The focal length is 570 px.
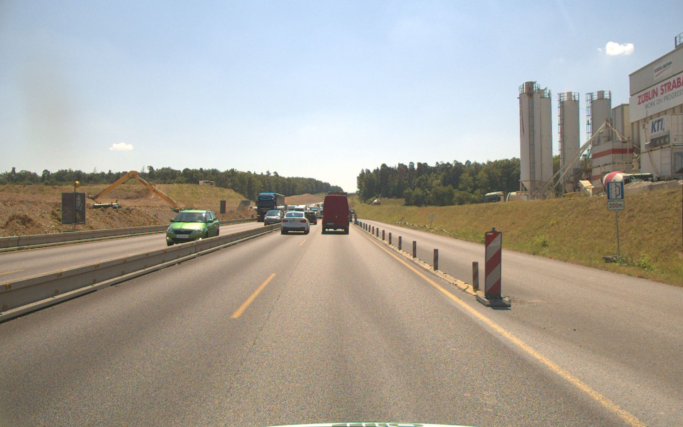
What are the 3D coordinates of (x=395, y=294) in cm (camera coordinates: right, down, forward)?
(91, 152, 1088)

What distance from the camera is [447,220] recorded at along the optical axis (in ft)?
202

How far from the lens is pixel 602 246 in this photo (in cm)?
2412

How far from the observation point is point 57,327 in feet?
24.7

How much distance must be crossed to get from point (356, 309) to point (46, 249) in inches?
685

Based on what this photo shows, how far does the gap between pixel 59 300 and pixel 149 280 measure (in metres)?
3.46

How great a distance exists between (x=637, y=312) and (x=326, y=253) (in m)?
13.5

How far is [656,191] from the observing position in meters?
26.5

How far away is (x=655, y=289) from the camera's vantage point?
12.2m

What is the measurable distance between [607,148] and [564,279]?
61.6 metres

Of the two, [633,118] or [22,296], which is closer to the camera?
[22,296]

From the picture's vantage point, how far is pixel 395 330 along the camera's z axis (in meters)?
7.60

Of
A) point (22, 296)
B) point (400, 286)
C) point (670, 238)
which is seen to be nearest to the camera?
point (22, 296)

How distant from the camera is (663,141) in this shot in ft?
181

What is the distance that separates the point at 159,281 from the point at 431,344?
7.48 meters

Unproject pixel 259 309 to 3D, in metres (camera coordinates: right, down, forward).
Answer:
(-1.39, 1.50, 9.13)

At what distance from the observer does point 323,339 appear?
7033 mm

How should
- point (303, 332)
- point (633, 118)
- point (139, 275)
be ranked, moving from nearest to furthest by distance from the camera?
1. point (303, 332)
2. point (139, 275)
3. point (633, 118)

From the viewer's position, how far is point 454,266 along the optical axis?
16.7 m

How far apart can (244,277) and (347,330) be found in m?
6.32

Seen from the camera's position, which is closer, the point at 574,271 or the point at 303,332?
the point at 303,332

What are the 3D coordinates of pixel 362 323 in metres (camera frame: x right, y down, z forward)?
(0.21, 1.50, 7.93)

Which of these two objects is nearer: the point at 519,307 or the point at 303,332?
the point at 303,332
